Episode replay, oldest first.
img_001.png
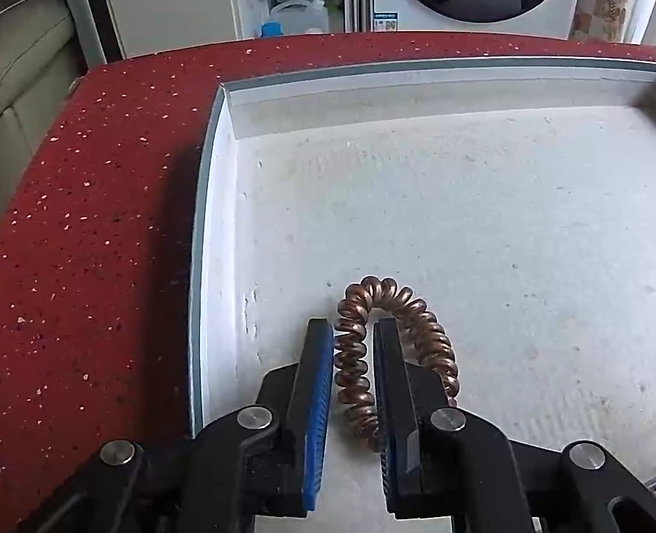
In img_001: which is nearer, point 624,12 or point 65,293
point 65,293
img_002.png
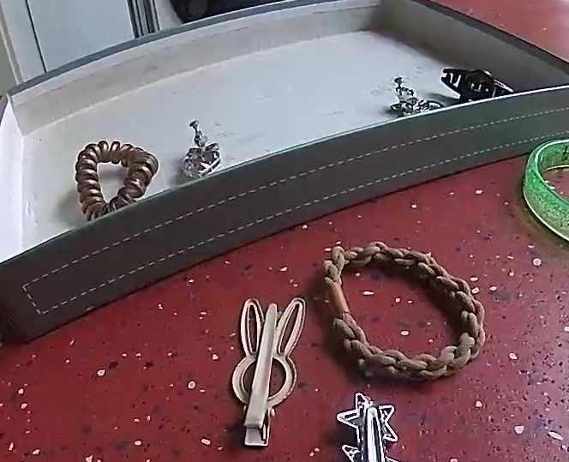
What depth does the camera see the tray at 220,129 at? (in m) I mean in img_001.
0.191 meters
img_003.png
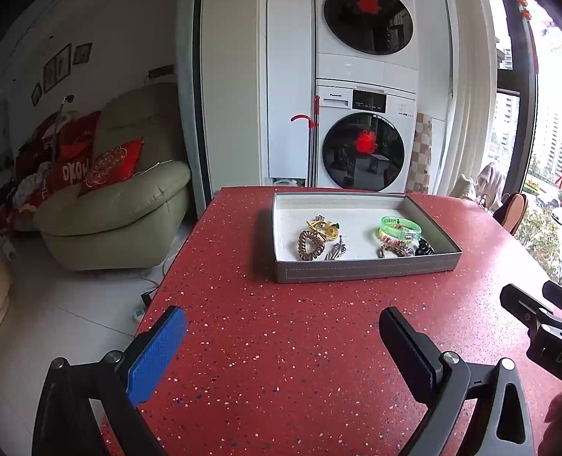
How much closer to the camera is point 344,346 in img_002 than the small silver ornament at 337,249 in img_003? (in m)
0.176 meters
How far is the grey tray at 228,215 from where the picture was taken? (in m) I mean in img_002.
0.190 meters
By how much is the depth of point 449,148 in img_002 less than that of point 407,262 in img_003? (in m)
0.059 meters
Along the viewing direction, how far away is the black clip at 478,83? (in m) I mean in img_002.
0.260 meters
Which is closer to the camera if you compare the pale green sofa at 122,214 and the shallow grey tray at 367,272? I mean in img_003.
the shallow grey tray
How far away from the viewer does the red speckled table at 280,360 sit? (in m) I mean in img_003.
0.196 meters
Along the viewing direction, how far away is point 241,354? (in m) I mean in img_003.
0.202 meters
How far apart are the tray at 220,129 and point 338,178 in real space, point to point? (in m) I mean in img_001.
0.059 meters
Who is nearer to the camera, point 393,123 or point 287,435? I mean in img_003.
point 287,435
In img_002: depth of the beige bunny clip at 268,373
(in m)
0.151 meters
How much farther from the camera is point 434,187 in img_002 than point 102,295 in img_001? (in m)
0.041 meters
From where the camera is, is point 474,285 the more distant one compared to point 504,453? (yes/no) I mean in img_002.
yes
